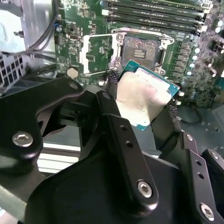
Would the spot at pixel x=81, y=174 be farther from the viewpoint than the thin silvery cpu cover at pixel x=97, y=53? Nope.
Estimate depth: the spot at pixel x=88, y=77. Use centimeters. About 34 cm.
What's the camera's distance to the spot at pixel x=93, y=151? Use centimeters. About 9 cm.
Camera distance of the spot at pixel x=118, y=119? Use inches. About 4 in.
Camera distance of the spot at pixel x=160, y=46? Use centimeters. About 30 cm.
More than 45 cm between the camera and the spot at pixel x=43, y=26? Nope.
